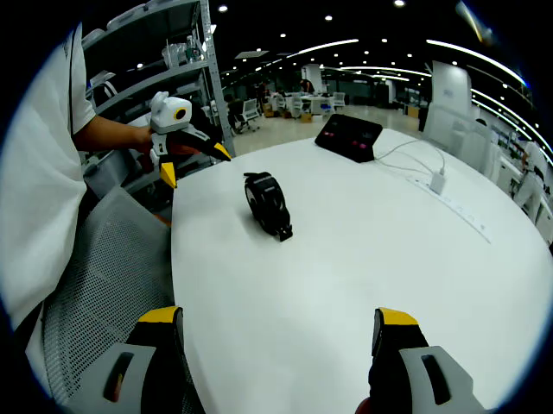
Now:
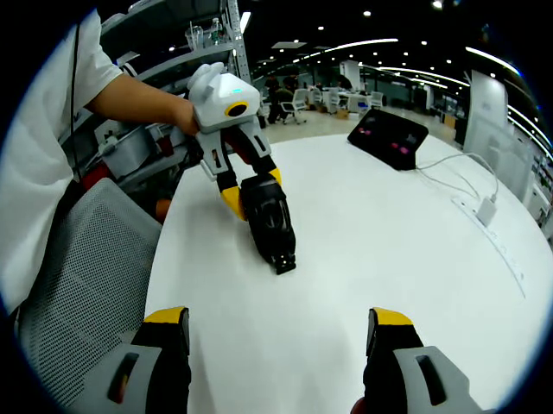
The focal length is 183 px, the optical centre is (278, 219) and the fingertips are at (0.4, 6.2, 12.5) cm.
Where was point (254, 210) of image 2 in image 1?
[260, 195]
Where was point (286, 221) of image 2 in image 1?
[282, 203]
